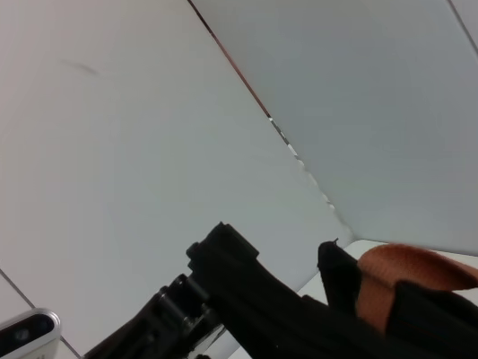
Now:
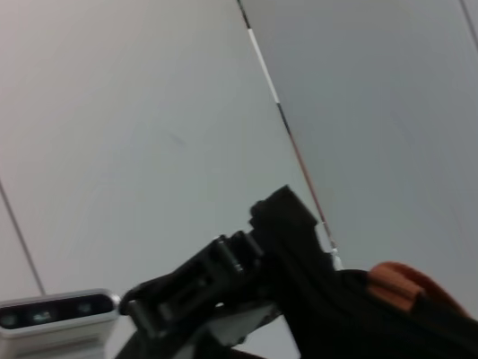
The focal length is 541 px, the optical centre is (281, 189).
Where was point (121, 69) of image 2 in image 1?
out of view
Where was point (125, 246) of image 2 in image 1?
[74, 192]
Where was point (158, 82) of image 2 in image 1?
[54, 2]
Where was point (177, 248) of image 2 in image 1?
[131, 181]
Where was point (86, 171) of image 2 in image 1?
[6, 124]
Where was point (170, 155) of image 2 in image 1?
[94, 84]
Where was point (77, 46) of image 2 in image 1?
out of view
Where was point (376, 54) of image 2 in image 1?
out of view
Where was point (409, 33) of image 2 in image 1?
out of view
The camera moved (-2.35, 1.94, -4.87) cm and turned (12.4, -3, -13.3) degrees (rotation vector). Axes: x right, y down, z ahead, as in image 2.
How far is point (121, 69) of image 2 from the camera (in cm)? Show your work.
In image 1: out of view, so can't triangulate
Depth by eye ≈ 75.0 cm
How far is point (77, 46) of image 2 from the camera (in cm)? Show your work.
In image 1: out of view, so can't triangulate
Depth by eye ≈ 73.3 cm
